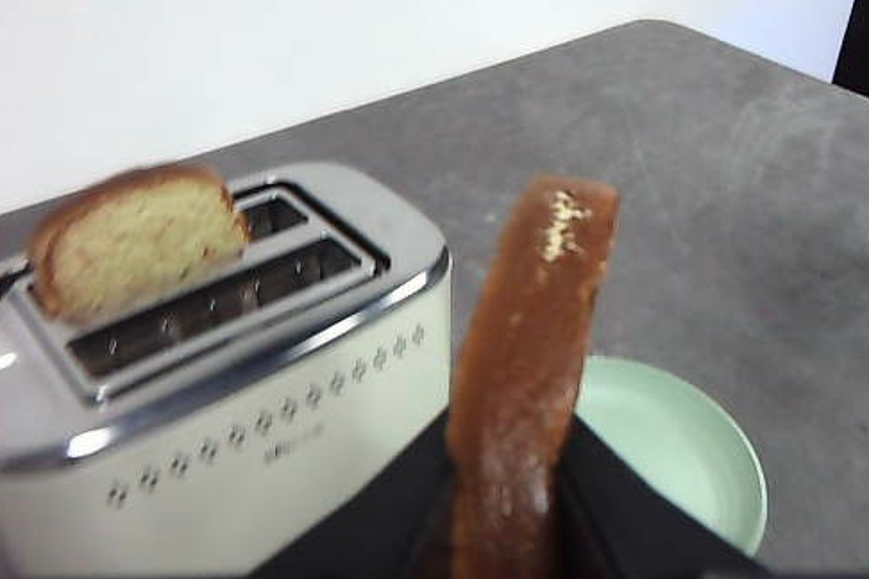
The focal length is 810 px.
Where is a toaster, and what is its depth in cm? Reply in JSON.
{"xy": [172, 438], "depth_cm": 35.5}
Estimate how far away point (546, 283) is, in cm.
10.9
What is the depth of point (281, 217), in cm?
47.4
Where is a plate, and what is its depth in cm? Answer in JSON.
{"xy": [660, 424], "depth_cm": 57.5}
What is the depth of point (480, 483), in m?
0.100
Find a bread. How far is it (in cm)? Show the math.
Position in the image: (152, 229)
Opposite edges: (108, 181), (156, 295)
Apparent span = √((156 - 108)² + (295 - 181)²) = 124 px
Real span ≈ 6.1 cm
Distance = focal length · real span / apparent span = 810 · 6.1 / 124 = 39.8 cm
